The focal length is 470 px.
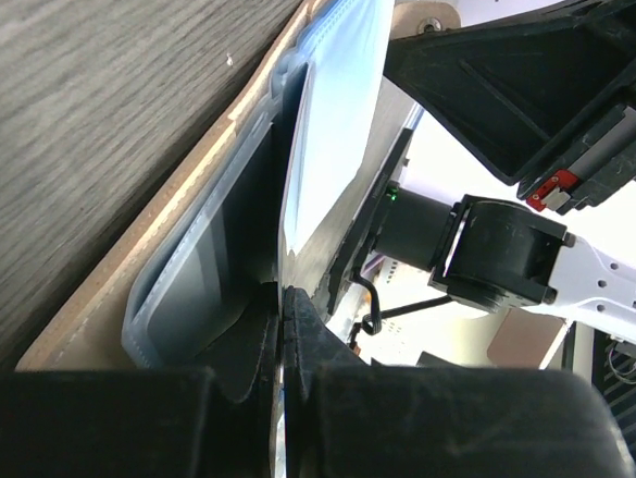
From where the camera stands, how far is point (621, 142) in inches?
6.59

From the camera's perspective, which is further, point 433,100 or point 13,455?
point 433,100

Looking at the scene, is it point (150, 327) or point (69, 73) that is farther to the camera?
point (150, 327)

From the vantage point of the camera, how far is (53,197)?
6.1 cm

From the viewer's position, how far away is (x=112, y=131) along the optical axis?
67mm

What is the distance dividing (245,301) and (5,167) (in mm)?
90

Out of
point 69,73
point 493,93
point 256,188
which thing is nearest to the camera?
point 69,73

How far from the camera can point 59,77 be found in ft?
0.178

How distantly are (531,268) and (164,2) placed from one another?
363 millimetres

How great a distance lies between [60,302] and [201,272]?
3.6 cm

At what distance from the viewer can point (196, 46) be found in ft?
0.261

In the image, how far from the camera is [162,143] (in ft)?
0.264

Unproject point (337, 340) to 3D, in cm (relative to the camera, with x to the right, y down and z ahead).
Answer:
(0.4, 2.1, 9.7)

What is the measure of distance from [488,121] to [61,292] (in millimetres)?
177

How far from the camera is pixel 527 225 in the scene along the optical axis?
37.9cm

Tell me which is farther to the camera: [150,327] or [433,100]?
[433,100]

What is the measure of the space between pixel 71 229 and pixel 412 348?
33.58 inches

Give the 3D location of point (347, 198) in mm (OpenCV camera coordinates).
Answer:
(18, -26, 305)

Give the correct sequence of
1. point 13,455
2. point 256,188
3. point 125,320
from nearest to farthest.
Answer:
point 13,455 → point 125,320 → point 256,188

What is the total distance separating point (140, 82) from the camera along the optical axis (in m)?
0.069

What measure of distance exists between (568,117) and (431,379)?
0.584 ft

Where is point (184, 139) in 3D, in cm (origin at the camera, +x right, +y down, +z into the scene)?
(-2.5, -1.9, 8.7)

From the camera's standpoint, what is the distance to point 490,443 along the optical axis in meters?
0.032
